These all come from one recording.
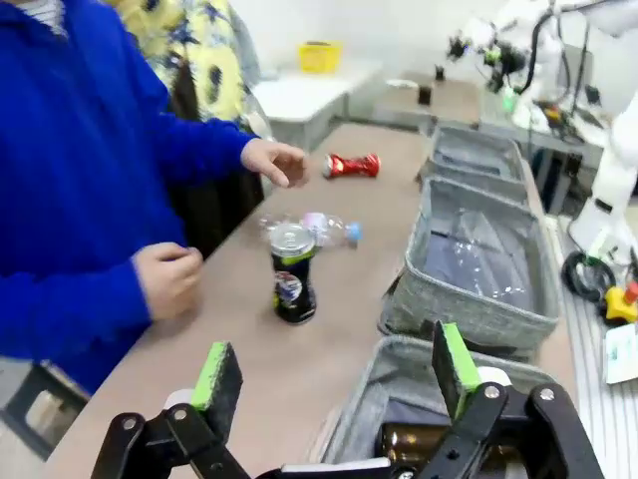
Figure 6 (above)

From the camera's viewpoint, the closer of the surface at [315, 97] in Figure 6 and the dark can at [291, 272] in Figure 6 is the dark can at [291, 272] in Figure 6.
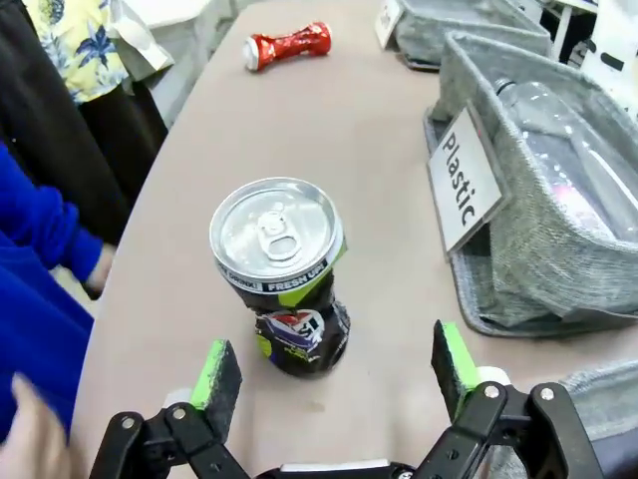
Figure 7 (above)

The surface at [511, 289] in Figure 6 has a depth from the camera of 438 millimeters.
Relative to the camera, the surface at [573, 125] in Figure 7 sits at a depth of 357 millimeters.
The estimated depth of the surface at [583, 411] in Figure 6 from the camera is 467 millimeters.
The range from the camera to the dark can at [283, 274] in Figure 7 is 135 millimeters.
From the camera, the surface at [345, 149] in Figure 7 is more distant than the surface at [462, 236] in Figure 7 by 103 millimeters.
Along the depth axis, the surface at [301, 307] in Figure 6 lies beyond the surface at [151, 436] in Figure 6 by 382 millimeters.
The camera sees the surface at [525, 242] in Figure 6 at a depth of 574 millimeters.
